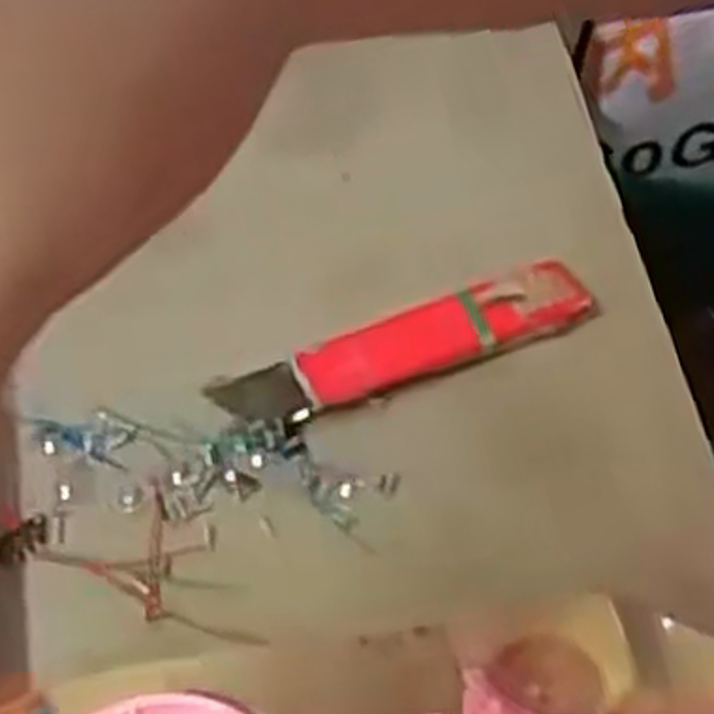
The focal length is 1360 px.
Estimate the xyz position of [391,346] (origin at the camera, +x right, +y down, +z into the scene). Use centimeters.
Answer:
(1.0, -0.3, 37.0)

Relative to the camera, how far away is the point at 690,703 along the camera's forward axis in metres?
0.267

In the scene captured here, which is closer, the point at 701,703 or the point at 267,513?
the point at 701,703

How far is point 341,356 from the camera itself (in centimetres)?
37.0

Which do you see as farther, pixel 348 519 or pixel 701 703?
pixel 348 519

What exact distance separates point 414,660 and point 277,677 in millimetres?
28

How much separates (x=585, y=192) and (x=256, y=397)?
5.17 inches

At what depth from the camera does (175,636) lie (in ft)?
1.081

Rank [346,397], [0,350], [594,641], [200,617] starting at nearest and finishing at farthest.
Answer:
[0,350] < [594,641] < [200,617] < [346,397]

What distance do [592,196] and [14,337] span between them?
1.033ft

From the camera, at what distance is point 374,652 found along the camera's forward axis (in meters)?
0.269

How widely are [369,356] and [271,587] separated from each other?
0.229ft

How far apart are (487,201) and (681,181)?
48.1cm

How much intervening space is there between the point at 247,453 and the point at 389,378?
0.043 metres

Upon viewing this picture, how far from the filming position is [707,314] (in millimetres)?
941

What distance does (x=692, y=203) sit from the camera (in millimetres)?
895

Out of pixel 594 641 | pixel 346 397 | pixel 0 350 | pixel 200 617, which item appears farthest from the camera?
pixel 346 397

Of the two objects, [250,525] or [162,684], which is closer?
[162,684]

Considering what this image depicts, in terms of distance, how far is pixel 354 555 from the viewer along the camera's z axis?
34.1cm

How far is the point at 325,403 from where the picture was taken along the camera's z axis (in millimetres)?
365

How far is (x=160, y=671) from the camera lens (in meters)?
0.273

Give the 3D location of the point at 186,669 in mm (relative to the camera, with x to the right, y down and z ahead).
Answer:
(-34, 63, 274)

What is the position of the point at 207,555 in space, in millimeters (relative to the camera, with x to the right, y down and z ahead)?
(-38, 50, 344)
